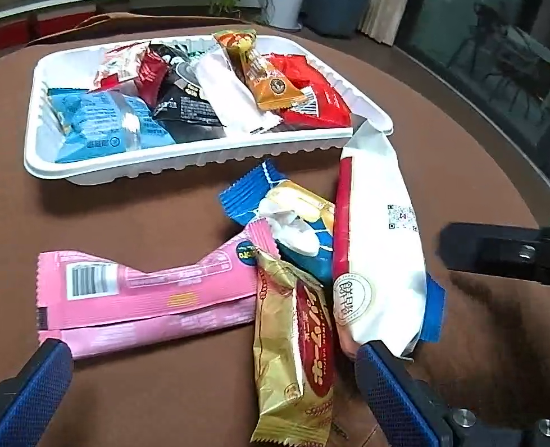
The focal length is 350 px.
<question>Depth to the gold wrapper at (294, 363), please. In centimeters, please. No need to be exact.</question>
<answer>Around 12 centimeters.</answer>
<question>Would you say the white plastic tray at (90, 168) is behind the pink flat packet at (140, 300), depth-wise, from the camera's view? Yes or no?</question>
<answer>Yes.</answer>
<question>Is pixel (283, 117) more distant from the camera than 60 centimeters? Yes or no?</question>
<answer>No.</answer>
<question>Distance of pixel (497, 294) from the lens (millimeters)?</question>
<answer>Around 212 millimeters.</answer>
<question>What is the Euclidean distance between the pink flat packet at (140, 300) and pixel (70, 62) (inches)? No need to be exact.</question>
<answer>Around 10 inches.</answer>
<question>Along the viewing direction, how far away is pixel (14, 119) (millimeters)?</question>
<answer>Around 218 millimeters.</answer>
